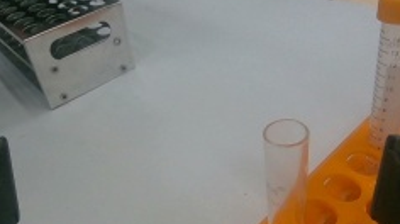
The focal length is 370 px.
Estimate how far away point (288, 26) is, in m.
0.42
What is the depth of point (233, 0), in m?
0.49
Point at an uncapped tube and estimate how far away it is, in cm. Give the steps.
Location: (285, 179)
Endpoints: (267, 190), (305, 190)
Size in the image = 305 - 267 = 38 px
Actual size ≈ 1.4 cm
Depth = focal length × actual size / size in the image = 370 × 1.4 / 38 = 13.6 cm
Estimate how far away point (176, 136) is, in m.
0.31
